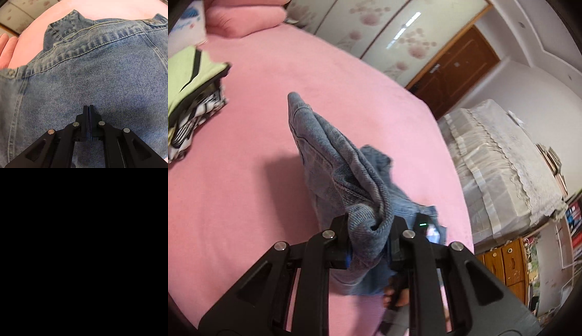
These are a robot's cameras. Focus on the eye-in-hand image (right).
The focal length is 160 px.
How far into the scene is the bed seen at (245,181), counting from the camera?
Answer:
Around 24.2 centimetres.
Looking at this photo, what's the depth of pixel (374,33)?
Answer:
That's 182.6 centimetres.
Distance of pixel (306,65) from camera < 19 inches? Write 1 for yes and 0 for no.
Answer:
0
